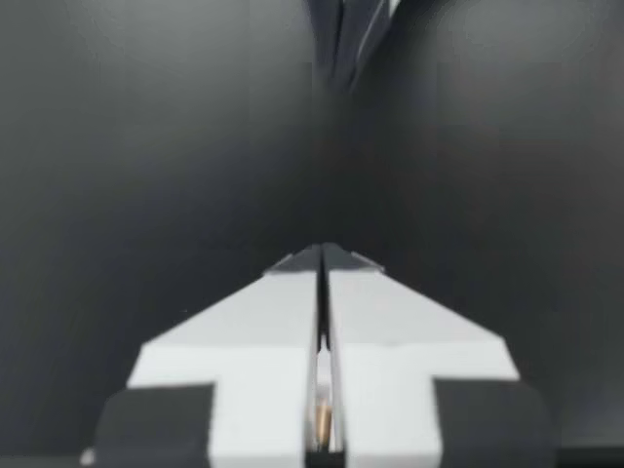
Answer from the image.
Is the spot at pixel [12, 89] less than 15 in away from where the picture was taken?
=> yes
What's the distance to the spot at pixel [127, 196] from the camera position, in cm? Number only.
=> 28.7
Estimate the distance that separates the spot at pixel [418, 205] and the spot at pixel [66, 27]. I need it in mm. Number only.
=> 184
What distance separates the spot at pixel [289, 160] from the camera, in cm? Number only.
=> 28.7
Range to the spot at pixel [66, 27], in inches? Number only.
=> 11.4
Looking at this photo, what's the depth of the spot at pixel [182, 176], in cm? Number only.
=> 28.7
